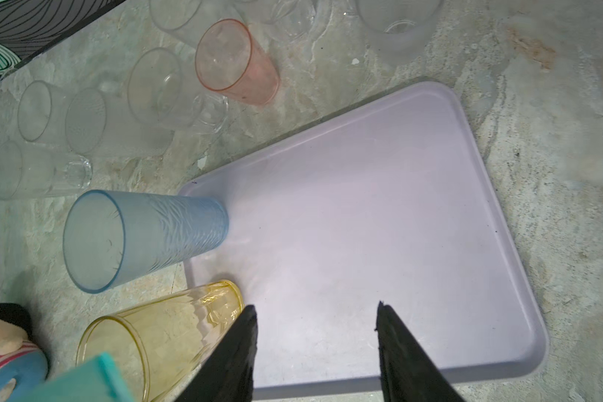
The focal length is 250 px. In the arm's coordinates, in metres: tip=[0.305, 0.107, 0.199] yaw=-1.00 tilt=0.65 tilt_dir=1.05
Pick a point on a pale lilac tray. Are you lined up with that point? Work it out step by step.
Pale lilac tray: pixel (366, 217)
Going straight down, the gripper lands at: (370, 243)
Offset right in the image: about -0.004 m
Offset up in the image: about 0.025 m
Image right, in the arm's axes = (cos(yaw), sin(yaw)) = (cos(-1.00), sin(-1.00)) = (0.540, -0.841)
Image up, in the arm's axes = (-sin(yaw), cos(yaw)) = (0.841, 0.540)
Move = offset right * image right + offset up * image up = -0.004 * (0.540, -0.841) + 0.025 * (0.841, 0.540) = (0.019, 0.017) m
Goal = tip + move = (0.305, 0.107) + (0.019, 0.017) = (0.324, 0.124) m
Distance to move = sqrt(0.019^2 + 0.017^2) = 0.025 m
Lined up (within 0.02 m)? 0.025 >= 0.02, so no
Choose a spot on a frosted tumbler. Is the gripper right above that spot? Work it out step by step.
Frosted tumbler: pixel (128, 234)
Going straight down, the gripper lands at: (370, 243)
Offset right in the image: about -0.177 m
Offset up in the image: about 0.019 m
Image right, in the arm's axes = (cos(yaw), sin(yaw)) = (cos(-1.00), sin(-1.00)) = (0.540, -0.841)
Image up, in the arm's axes = (-sin(yaw), cos(yaw)) = (0.841, 0.540)
Move = offset right * image right + offset up * image up = -0.177 * (0.540, -0.841) + 0.019 * (0.841, 0.540) = (-0.080, 0.159) m
Goal = tip + move = (0.305, 0.107) + (-0.080, 0.159) = (0.225, 0.266) m
Distance to move = sqrt((-0.080)^2 + 0.159^2) = 0.178 m
Lined up (within 0.02 m)? 0.178 >= 0.02, so no
